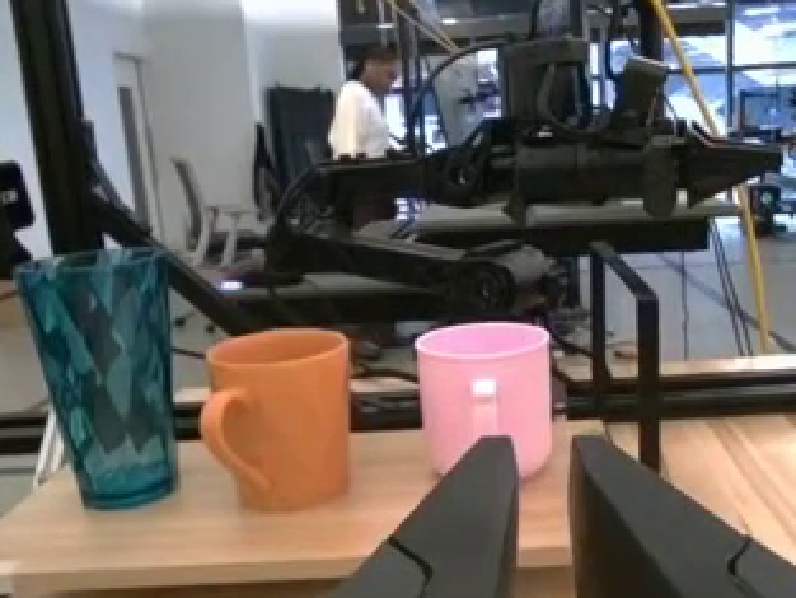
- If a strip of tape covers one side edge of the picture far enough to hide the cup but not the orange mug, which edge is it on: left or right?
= right
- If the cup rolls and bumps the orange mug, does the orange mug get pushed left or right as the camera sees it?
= left
